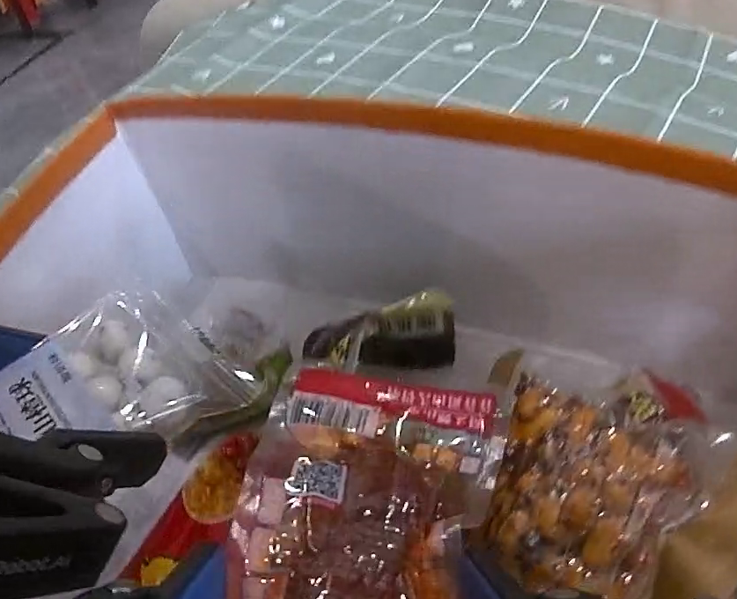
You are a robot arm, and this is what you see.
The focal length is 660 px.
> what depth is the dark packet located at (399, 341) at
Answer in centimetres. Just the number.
21.5
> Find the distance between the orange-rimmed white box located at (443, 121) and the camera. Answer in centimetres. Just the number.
21.0
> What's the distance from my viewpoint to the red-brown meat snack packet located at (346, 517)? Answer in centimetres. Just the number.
14.1
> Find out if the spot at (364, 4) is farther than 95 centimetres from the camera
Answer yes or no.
no
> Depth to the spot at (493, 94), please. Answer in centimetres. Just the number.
42.0
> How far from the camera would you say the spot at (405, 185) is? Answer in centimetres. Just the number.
23.7
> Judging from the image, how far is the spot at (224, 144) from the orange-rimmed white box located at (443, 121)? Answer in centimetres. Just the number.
9.4
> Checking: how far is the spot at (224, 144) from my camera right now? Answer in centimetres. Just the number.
25.8
